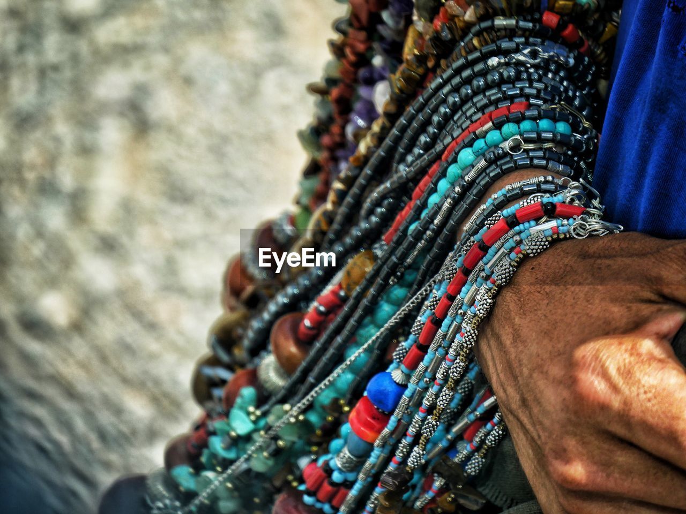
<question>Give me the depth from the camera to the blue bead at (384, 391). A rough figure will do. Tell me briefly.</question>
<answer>Estimated at 17 in.</answer>
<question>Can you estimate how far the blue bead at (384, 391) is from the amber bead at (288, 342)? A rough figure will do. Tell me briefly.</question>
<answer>Around 3 in, point to point.</answer>
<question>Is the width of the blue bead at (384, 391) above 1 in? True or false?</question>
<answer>false</answer>
